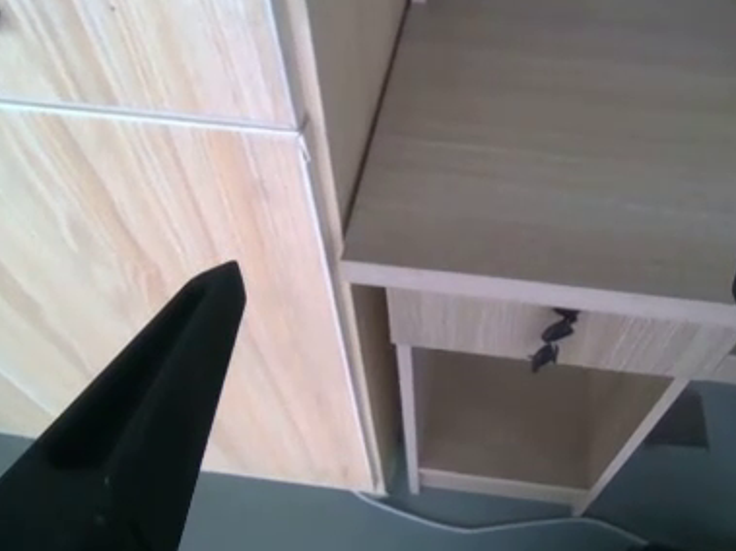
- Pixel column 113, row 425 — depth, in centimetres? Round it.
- roughly 9 centimetres
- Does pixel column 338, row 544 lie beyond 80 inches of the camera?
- no
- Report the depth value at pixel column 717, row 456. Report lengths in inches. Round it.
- roughly 42 inches
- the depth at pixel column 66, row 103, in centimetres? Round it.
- roughly 41 centimetres
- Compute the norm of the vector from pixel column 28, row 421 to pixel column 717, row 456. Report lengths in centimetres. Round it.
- roughly 115 centimetres
